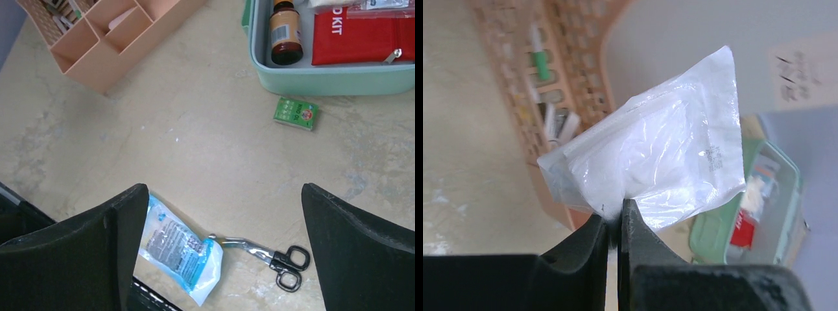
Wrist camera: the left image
Query: My fingers vs the small green box at 296,113: how far apart, left to right? No need to be exact.
Result: 10 centimetres to the right
Query: how far forward along the approach axis is the brown bottle at 285,39 relative to the finger tips
No need to be exact.
Result: ~29 centimetres
Query: Is the red pouch at 362,39 less than 80 centimetres from the gripper's fingertips? Reply YES or NO.
Result: YES
Query: The brown bottle at 285,39 is to the right of the end effector, true? Reply YES or NO.
Result: YES
